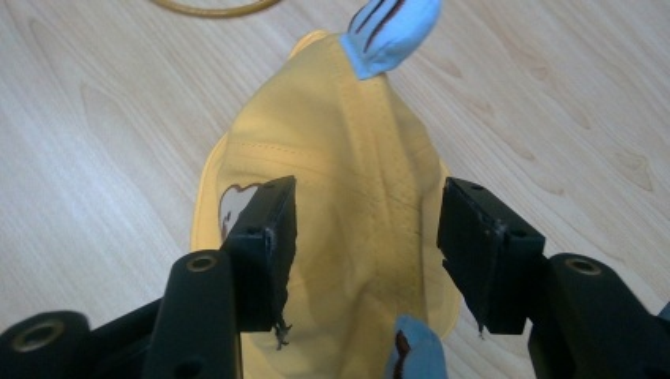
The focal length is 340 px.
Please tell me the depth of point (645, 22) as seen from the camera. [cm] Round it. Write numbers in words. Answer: Thirty centimetres.
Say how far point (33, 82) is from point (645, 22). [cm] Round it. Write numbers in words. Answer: Forty-eight centimetres.
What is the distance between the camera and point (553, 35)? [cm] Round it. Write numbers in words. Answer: Twenty-nine centimetres.
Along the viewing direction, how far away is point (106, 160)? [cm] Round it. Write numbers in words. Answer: Twenty-two centimetres.
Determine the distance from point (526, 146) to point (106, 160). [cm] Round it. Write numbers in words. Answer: Thirty centimetres.
